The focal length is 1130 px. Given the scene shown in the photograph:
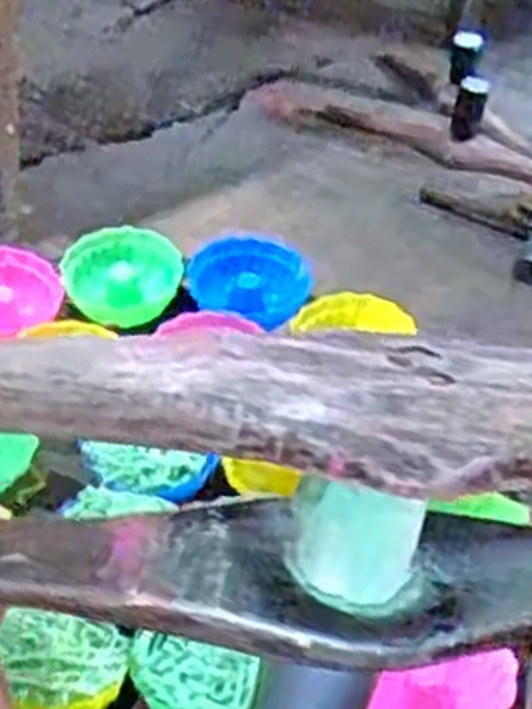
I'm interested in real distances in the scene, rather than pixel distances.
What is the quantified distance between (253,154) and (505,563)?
115.5cm

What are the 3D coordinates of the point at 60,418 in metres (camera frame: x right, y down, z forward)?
(-0.048, 0.015, 0.262)

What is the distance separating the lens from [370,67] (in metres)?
1.567

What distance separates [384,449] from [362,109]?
52.46 inches

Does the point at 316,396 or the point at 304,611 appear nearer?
the point at 316,396

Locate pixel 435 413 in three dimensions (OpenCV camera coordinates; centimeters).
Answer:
(4.0, 1.4, 27.7)

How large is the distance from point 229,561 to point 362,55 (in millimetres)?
1359

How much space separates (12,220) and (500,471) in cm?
99.4

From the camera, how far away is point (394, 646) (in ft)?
0.982

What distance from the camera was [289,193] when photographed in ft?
4.460

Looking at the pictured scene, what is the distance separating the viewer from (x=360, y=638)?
0.981 ft

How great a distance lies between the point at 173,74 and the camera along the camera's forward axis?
1685 millimetres

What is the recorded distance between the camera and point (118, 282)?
0.578m

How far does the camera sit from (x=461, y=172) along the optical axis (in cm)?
139.3

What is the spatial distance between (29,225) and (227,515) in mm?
958

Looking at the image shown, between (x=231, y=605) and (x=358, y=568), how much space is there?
0.042m

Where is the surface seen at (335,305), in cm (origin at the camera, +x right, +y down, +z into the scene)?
(3.4, -2.4, 57.3)

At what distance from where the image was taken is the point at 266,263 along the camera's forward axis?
60.1 centimetres

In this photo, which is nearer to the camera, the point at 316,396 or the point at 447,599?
the point at 316,396

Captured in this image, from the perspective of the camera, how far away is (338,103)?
156.8 centimetres
